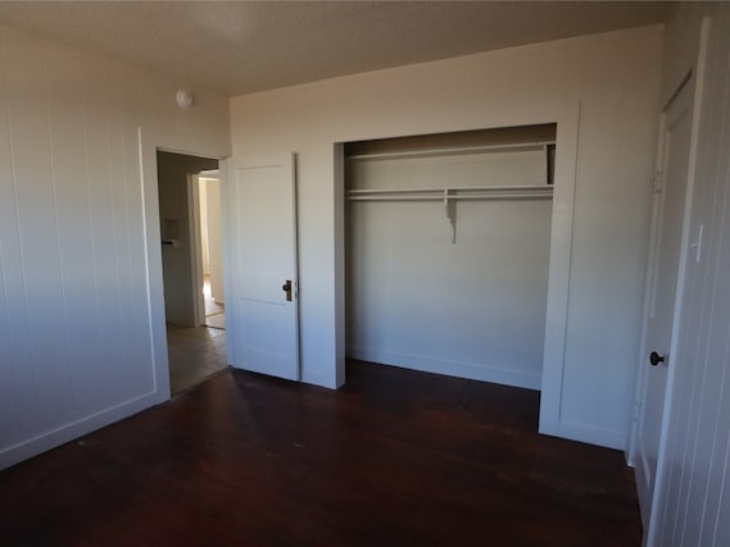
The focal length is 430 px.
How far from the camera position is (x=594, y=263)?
106 inches

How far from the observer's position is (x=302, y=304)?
149 inches

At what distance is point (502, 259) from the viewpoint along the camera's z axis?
146 inches

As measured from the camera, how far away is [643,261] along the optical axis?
8.46 feet

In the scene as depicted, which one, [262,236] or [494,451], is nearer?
[494,451]

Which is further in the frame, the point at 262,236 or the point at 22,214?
the point at 262,236

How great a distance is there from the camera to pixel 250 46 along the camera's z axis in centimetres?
272

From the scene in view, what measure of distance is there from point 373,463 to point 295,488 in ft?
1.65

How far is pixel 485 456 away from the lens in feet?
8.88

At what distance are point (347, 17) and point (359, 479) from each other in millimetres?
2568

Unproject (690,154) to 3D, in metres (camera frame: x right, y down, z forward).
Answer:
(1.22, -0.45, 1.65)

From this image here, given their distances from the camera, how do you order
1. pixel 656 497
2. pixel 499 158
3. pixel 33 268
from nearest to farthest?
pixel 656 497 → pixel 33 268 → pixel 499 158

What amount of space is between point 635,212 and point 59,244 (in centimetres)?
350

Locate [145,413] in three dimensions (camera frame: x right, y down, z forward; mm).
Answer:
(-1657, 1055, 3251)

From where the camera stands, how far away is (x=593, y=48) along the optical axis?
2.59 m

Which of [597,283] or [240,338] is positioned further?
[240,338]

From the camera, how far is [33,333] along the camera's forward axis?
8.53 feet

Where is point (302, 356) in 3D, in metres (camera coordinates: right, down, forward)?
(-0.56, 0.74, 3.86)

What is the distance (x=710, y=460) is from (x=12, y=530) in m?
2.84

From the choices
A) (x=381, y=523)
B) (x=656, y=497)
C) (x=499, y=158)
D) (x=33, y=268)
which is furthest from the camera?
(x=499, y=158)

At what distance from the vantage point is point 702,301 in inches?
54.4

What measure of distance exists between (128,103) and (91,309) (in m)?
1.45

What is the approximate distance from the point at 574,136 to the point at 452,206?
1.27 meters
